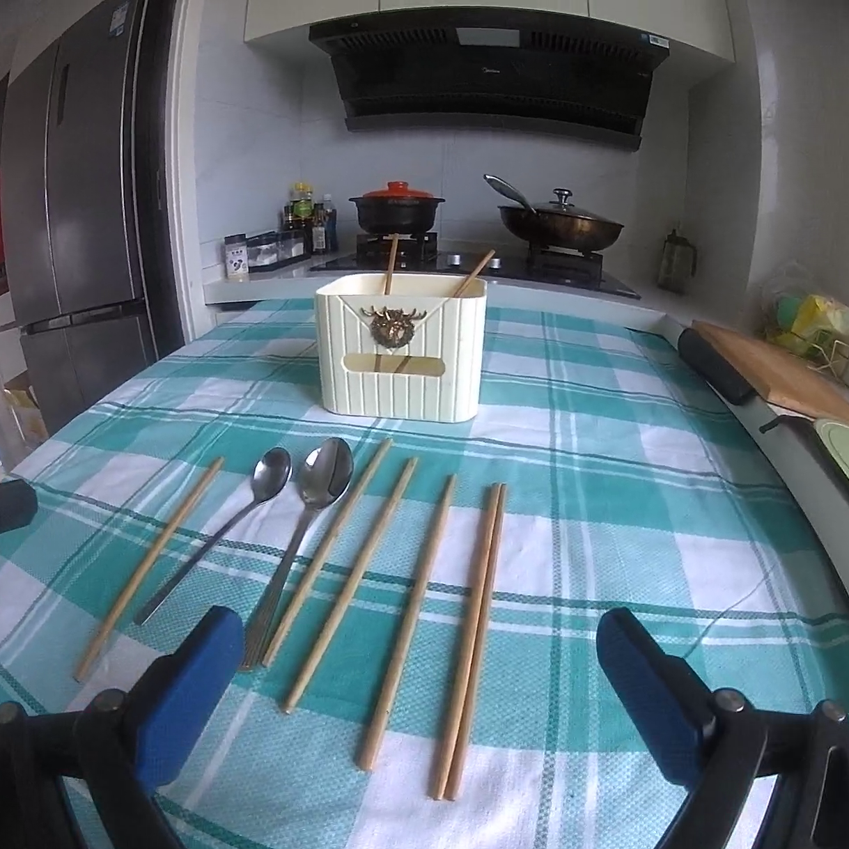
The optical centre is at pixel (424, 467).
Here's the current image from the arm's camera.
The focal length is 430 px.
Determine the 3D coordinates of the wok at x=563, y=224 in the camera frame, defined as x forward, y left, z up, and express them in millimetres.
(796, -324, 577)
